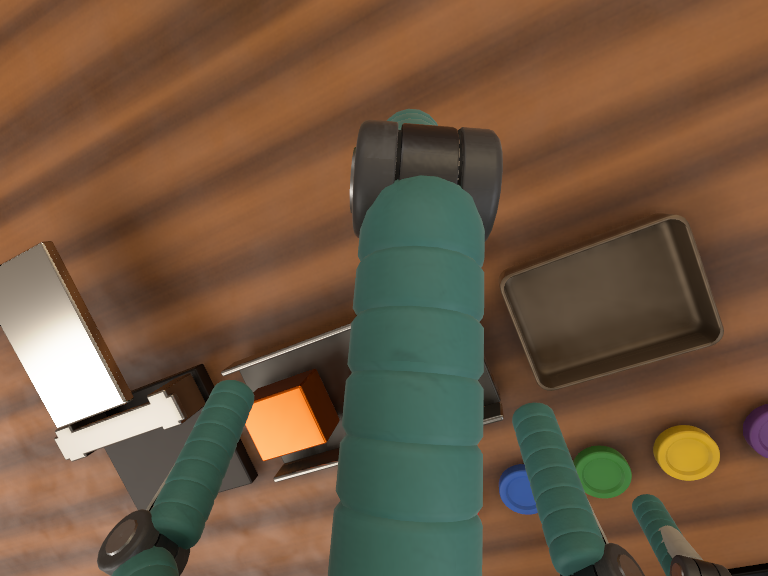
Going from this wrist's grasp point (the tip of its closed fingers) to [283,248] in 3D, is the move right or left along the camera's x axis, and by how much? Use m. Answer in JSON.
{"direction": "left", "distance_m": 0.085}

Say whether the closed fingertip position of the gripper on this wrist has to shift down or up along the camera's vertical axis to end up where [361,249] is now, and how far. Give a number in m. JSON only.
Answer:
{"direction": "up", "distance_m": 0.018}

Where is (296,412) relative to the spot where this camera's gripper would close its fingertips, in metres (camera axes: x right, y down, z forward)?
(-0.068, 0.080, 0.196)

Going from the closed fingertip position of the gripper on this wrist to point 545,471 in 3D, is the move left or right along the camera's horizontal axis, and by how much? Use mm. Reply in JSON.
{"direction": "right", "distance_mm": 44}

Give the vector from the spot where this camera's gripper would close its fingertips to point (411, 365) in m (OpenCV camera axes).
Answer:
(0.000, -0.007, -0.092)

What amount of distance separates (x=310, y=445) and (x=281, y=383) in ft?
0.179

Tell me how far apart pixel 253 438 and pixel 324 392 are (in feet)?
0.213

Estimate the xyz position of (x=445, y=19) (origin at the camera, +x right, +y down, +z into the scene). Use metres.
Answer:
(0.042, -0.183, 0.294)

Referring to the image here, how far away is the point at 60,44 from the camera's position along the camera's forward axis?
35.6cm

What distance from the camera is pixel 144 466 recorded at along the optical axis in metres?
0.419

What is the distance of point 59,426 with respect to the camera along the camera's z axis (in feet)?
1.191

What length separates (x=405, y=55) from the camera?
304mm

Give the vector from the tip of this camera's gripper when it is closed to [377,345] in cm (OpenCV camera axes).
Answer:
(-0.3, -0.9, -9.1)

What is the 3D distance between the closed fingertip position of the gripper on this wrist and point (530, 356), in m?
0.203

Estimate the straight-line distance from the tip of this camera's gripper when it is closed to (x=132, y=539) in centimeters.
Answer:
8.0

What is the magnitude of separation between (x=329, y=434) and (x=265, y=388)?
67 millimetres

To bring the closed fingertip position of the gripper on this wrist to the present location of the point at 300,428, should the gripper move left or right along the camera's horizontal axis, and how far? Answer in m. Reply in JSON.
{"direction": "left", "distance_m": 0.066}

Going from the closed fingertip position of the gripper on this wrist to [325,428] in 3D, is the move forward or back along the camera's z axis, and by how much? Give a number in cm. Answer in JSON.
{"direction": "forward", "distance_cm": 20.2}

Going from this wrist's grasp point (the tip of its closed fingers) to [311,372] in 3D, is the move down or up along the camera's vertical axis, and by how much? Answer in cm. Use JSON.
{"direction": "down", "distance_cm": 5.3}

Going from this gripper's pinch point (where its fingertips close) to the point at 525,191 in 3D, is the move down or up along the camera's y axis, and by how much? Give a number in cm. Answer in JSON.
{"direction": "up", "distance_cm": 8.3}
